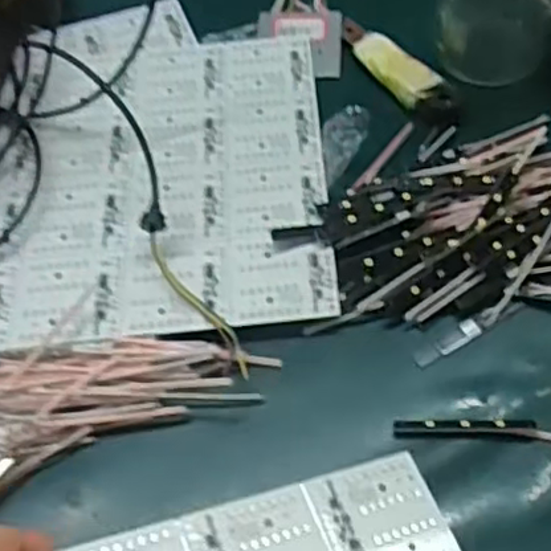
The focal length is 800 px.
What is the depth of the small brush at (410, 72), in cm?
52.5
